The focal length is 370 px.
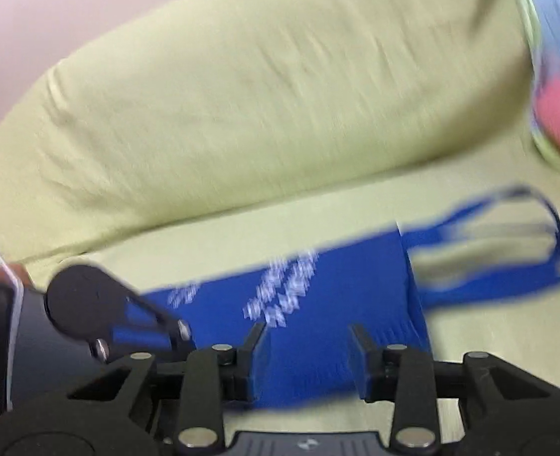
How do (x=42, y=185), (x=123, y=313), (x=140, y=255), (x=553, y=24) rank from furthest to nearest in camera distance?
1. (x=42, y=185)
2. (x=140, y=255)
3. (x=553, y=24)
4. (x=123, y=313)

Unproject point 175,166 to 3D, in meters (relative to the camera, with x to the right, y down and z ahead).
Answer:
(-0.186, -0.109, 0.638)

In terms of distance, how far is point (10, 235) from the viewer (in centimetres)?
87.0

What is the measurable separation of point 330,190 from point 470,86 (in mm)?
261

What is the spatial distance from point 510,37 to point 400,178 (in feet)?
0.897

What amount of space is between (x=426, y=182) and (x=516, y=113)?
0.214 m

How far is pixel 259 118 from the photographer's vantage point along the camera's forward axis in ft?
1.830

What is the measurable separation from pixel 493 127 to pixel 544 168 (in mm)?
145

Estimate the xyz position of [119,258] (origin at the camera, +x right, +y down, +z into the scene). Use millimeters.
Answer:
(-283, 50, 609)

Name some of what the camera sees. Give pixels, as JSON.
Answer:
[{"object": "bag", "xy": [315, 320]}]

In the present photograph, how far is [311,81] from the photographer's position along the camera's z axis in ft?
1.677

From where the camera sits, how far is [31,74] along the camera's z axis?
2.483 ft

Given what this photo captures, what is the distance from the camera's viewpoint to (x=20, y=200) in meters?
0.800

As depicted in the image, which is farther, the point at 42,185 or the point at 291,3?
the point at 42,185

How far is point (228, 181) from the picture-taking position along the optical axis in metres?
0.624

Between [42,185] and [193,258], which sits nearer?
[193,258]

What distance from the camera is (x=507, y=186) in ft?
1.169

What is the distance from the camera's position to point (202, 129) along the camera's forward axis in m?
0.592
